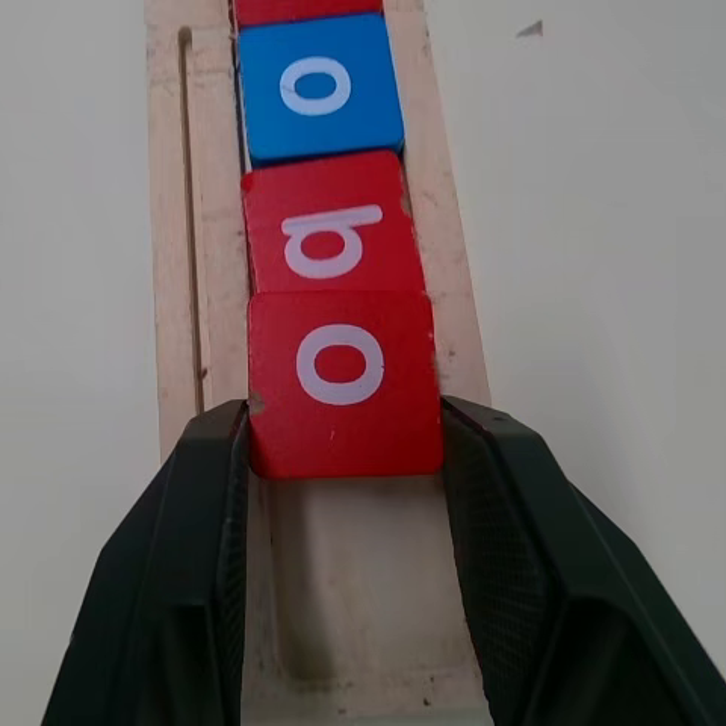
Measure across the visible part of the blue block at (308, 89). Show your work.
Real size ~ 2.9 cm
Edges: (244, 97), (394, 80)
Apparent size = sqrt((394 - 244)**2 + (97 - 80)**2) = 151 px
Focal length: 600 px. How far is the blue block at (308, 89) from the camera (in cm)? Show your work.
Distance from the camera = focal length * real size / apparent size = 600 * 2.9 / 151 = 11.5 cm
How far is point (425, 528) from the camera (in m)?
0.100
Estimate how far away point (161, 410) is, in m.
0.110
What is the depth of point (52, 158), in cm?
13.3
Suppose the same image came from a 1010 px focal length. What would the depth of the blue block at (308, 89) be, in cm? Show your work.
Distance from the camera = focal length * real size / apparent size = 1010 * 2.9 / 151 = 19.4 cm
